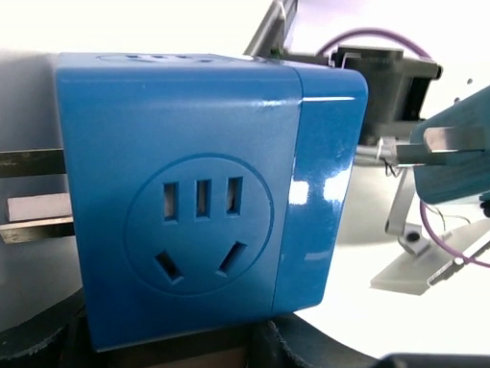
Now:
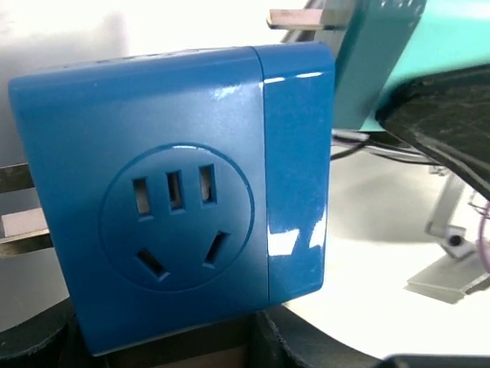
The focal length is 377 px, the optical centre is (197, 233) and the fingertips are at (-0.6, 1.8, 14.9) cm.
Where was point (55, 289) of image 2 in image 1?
[59, 288]
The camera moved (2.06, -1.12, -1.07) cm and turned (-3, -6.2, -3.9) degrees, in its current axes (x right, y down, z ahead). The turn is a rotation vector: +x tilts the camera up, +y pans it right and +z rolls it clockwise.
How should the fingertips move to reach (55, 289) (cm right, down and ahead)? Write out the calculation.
Match in image 1: (59, 288)
Lens distortion: small
Corrected for the turn = (59, 288) rotated by (3, 6.2, 3.9) degrees = (102, 259)
Shift in x = 102 - 55 = 47 px
Pixels from centre = 102 - 197 = -95 px
Depth = (focal length × move right - pixels from centre × move ahead) / shift = (377 × 2.06 - (-95) × (-1.07)) / 47 = (776.62 - 101.65) / 47 = 674.97 / 47 = 14.4 cm
Right of the camera = (x - centre x) × depth / focal length = (55 - 197) × 14.4 / 377 = -5.4 cm
Down from the camera = (y - centre y) × depth / focal length = (289 - 233) × 14.4 / 377 = 2.1 cm
From the fingertips = (right, down, depth) - fingertips = (-5.4, 2.1, 14.4) - (-0.6, 1.8, 14.9) = (-4.8, 0.3, -0.5) cm
Is that point where the fingertips would close? maybe
